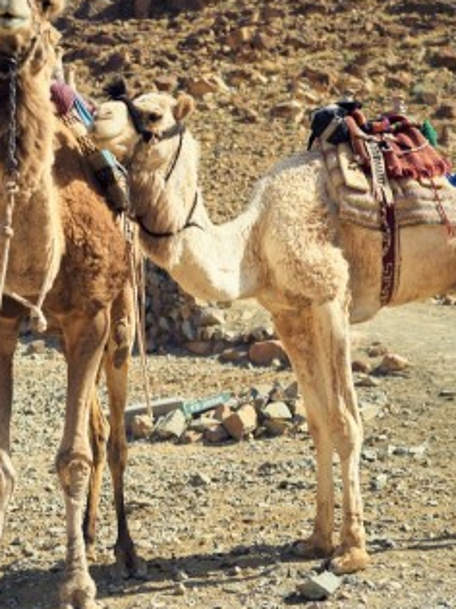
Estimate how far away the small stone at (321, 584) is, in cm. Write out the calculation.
Endpoints: (295, 591), (342, 582)
Real span: about 23.6 cm
Span in the image = sqrt((342 - 295)^2 + (591 - 582)^2) = 48 px
Focal length: about 930 px
Distance = focal length * real span / span in the image = 930 * 23.6 / 48 = 457.2 cm
